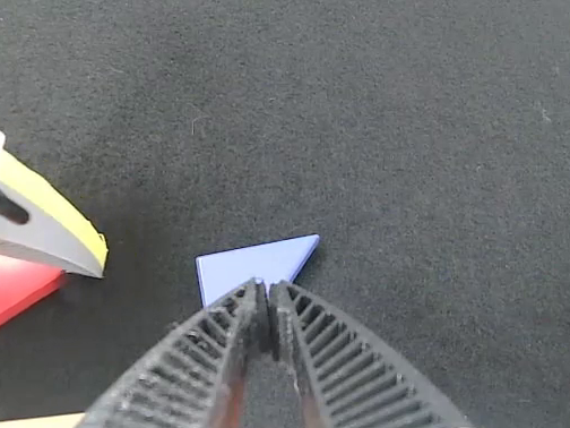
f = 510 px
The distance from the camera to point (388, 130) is 230 millimeters.
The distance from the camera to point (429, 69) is 247 millimeters.
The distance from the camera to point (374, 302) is 193 millimeters.
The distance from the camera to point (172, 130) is 226 millimeters.
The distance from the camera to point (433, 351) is 186 millimeters.
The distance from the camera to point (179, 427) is 86 millimeters.
